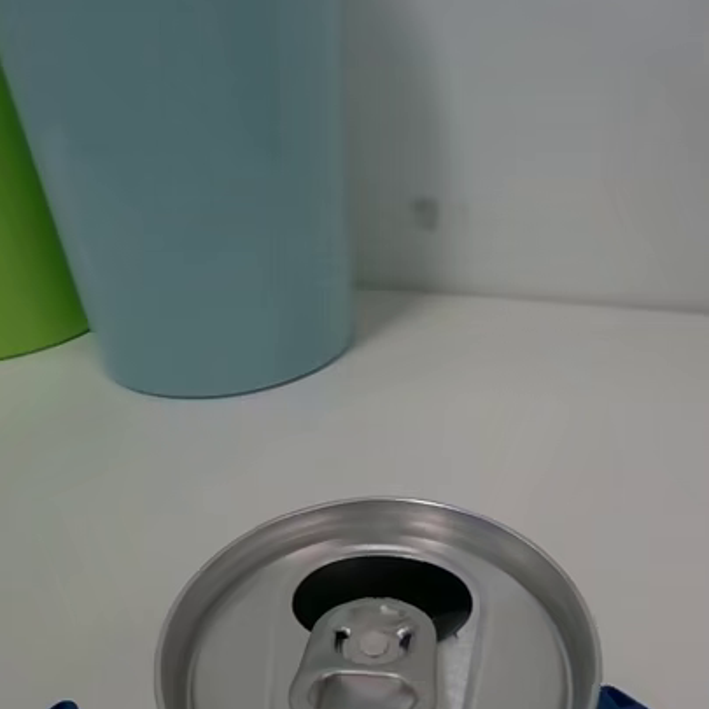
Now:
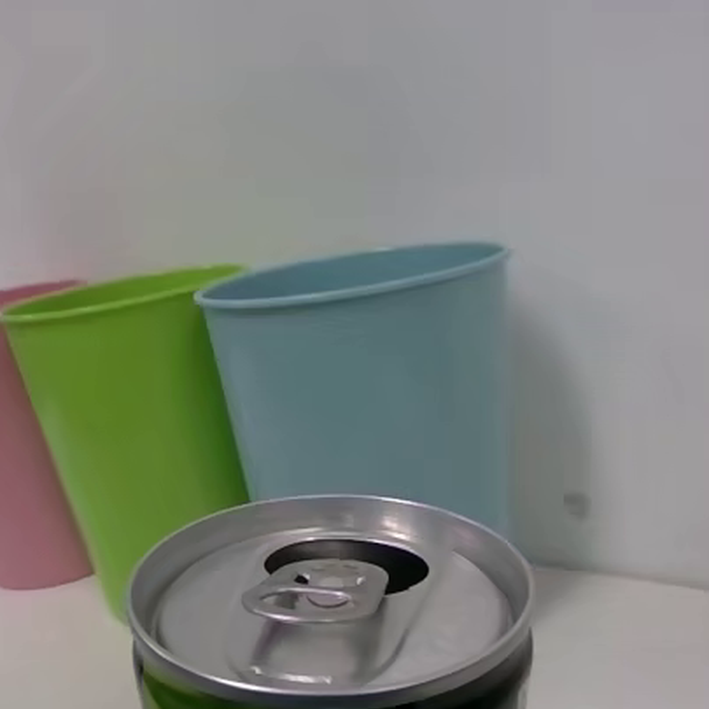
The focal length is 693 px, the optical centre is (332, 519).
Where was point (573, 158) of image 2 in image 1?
out of view
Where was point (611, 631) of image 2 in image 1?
[456, 336]
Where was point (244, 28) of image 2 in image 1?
out of view
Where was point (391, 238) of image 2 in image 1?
out of view
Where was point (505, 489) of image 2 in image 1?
[337, 157]
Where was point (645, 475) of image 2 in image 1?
[496, 167]
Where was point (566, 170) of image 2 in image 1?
out of view
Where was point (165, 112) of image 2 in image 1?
out of view
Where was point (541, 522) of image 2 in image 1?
[389, 238]
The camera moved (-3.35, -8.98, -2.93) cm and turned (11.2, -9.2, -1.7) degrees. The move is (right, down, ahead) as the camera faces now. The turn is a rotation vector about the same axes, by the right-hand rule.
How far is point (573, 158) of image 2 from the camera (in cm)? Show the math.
Same point in image 1: out of view, so can't triangulate
Estimated depth ≈ 36.7 cm
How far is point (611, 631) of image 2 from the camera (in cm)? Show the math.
Same point in image 1: (456, 336)
Lens distortion: small
Corrected for the turn = (456, 336) rotated by (-11.2, 9.2, 1.7) degrees = (573, 476)
Disparity in y = 476 − 631 = -155 px
Pixels from centre = 476 − 519 = -43 px
Depth = (focal length × move down − pixels from centre × move ahead) / disparity = (693 × (-8.98) − (-43) × (-2.93)) / (-155) = (-6223.14 − 125.99) / (-155) = -6349.13 / (-155) = 41.0 cm
